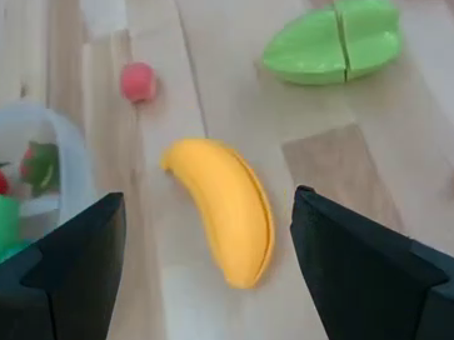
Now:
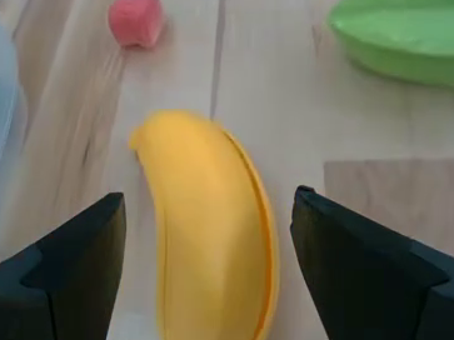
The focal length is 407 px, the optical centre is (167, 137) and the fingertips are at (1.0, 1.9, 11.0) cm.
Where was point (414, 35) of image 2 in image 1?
[310, 62]
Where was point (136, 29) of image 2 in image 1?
[142, 91]
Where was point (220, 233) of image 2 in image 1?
[237, 210]
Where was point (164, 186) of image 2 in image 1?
[197, 185]
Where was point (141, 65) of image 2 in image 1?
[150, 112]
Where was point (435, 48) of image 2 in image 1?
[323, 68]
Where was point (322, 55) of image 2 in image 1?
[262, 78]
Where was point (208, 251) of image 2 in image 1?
[231, 221]
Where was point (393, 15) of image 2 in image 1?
[296, 53]
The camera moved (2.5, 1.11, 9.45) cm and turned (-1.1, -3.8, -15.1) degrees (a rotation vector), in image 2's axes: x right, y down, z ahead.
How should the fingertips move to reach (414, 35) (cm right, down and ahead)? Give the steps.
In image 1: (310, 62)
Lens distortion: small
Without the rotation = (310, 62) rotated by (1.1, 3.8, 15.1) degrees = (358, 97)
Parallax in y = 97 - 35 = 62 px
Pixels from centre = 97 - 137 = -40 px
Depth = (focal length × move down - pixels from centre × move ahead) / parallax = (407 × 1.11 - (-40) × 9.45) / 62 = (451.77 - (-378)) / 62 = 829.77 / 62 = 13.4 cm
Right of the camera = (x - centre x) × depth / focal length = (414 - 167) × 13.4 / 407 = 8.1 cm
Down from the camera = (y - centre y) × depth / focal length = (35 - 137) × 13.4 / 407 = -3.4 cm
From the fingertips = (right, down, depth) - fingertips = (8.1, -3.4, 13.4) - (1.0, 1.9, 11.0) = (7.1, -5.3, 2.4) cm
Between the fingers? no
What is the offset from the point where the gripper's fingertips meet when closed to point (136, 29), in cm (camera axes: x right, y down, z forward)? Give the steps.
In image 1: (142, 91)
Lens distortion: small
Without the rotation = (142, 91) rotated by (1.1, 3.8, 15.1) degrees = (183, 82)
Parallax in y = 82 - 29 = 53 px
Pixels from centre = 82 - 137 = -55 px
Depth = (focal length × move down - pixels from centre × move ahead) / parallax = (407 × 1.11 - (-55) × 9.45) / 53 = (451.77 - (-519.75)) / 53 = 971.52 / 53 = 18.3 cm
Right of the camera = (x - centre x) × depth / focal length = (136 - 167) × 18.3 / 407 = -1.4 cm
Down from the camera = (y - centre y) × depth / focal length = (29 - 137) × 18.3 / 407 = -4.9 cm
From the fingertips = (right, down, depth) - fingertips = (-1.4, -4.9, 18.3) - (1.0, 1.9, 11.0) = (-2.4, -6.8, 7.3) cm
Between the fingers? no
